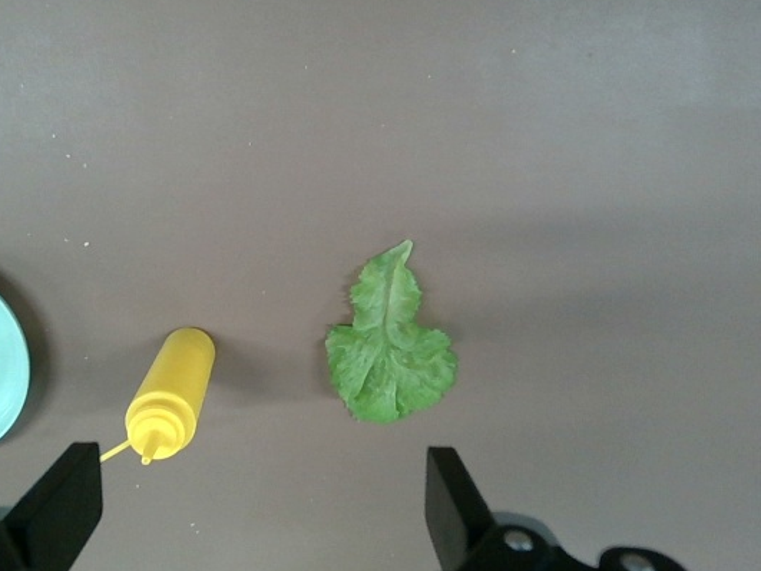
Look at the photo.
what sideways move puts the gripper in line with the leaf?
Right 93 mm.
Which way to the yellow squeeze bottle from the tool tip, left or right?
Left.
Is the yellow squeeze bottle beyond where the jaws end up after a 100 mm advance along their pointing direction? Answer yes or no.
Yes.
